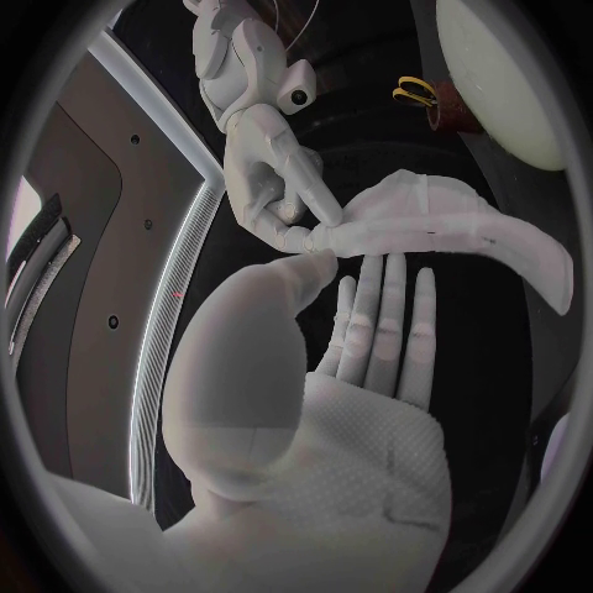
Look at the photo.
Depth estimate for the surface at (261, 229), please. 18.0 cm.
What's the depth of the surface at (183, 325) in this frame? 102.5 cm.
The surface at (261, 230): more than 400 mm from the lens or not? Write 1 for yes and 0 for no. 0
